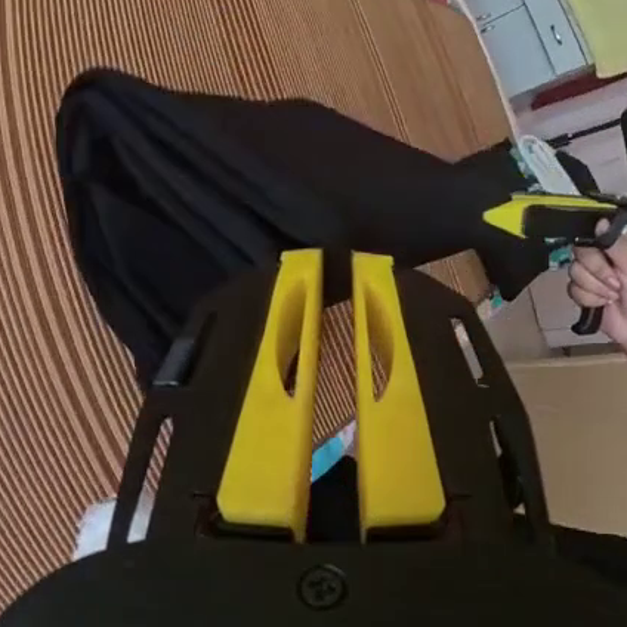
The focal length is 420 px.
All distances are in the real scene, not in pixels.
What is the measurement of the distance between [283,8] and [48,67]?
0.444 metres

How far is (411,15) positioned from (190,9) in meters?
0.695

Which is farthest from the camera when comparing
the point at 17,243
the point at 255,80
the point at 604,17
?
the point at 604,17

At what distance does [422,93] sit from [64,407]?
3.070ft

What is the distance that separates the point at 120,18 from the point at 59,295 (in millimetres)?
361

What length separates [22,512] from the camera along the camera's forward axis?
333 millimetres

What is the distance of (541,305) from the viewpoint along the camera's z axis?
290.1 centimetres

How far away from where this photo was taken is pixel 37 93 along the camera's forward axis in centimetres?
35.7

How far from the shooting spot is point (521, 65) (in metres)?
1.869

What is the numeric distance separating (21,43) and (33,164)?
15.3 cm

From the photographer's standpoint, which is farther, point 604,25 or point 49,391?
point 604,25

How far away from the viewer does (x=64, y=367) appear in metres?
0.376

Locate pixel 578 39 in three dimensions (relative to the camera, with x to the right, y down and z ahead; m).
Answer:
(1.406, -1.420, 1.602)

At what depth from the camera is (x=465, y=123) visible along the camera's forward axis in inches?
39.12

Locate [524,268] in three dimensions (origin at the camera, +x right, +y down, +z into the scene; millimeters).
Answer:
(535, -105, 967)

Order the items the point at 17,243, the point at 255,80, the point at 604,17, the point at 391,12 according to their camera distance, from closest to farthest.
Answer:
the point at 17,243, the point at 255,80, the point at 391,12, the point at 604,17

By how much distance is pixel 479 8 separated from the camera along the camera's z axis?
186.7 centimetres

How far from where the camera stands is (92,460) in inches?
15.14

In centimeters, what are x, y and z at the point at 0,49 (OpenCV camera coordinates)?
(-35.3, -27.3, 32.1)

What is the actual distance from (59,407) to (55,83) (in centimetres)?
34.8

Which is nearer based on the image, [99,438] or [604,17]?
[99,438]

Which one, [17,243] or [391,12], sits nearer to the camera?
[17,243]

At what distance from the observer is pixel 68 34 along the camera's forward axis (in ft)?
1.235
